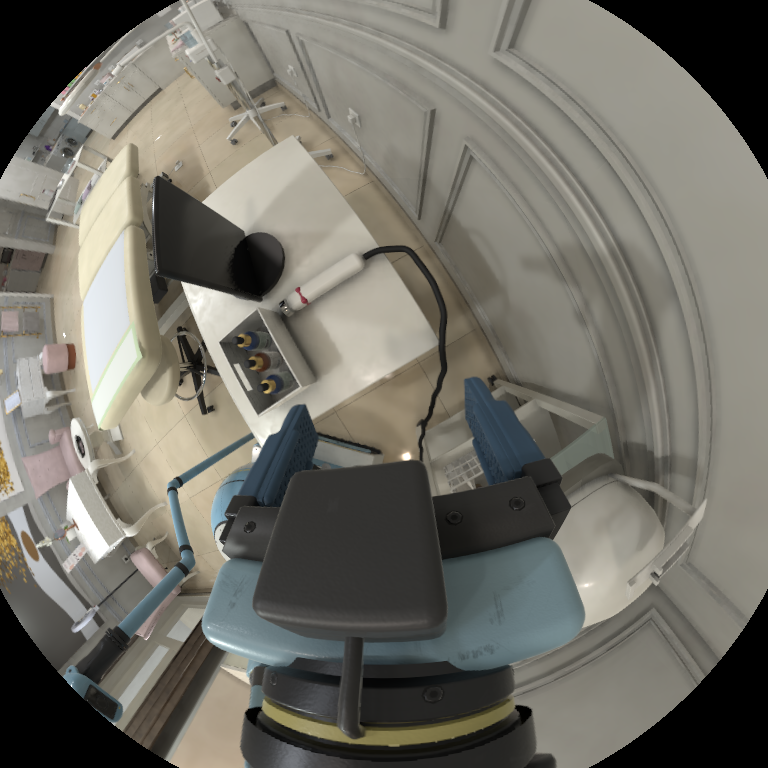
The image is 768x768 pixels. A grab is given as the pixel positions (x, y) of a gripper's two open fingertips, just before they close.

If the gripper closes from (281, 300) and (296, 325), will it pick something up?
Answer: No

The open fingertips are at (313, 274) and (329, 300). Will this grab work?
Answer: Yes

